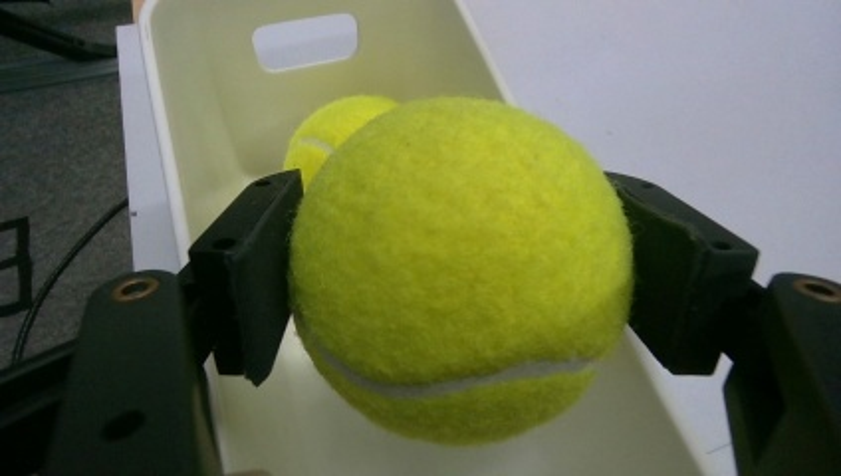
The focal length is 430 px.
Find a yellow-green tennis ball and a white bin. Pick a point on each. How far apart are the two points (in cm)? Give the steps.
Yellow-green tennis ball: pixel (459, 276), depth ≈ 7.1 cm
White bin: pixel (233, 106), depth ≈ 17.9 cm
Gap in the image plane ≈ 10.5 cm
Depth gap = 17.9 - 7.1 = 10.8 cm
Distance = √(gap in the image plane² + depth gap²) = √(10.5² + 10.8²) = 15.1 cm
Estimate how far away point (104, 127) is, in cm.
101.9
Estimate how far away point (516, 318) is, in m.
0.071
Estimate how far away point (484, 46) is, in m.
0.133
